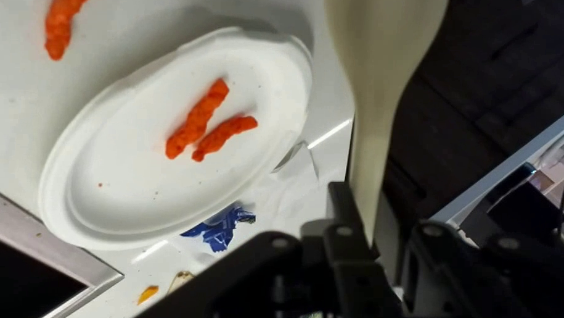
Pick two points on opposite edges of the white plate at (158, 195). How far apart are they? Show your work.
True size ≈ 14.0 cm
Edge pixels: (42, 217), (310, 66)
Size in pixels = √((310 − 42)² + (217 − 66)²) = 308 px
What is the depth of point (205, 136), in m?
0.24
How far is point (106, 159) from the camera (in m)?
0.21
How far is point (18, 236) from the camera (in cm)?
21.2
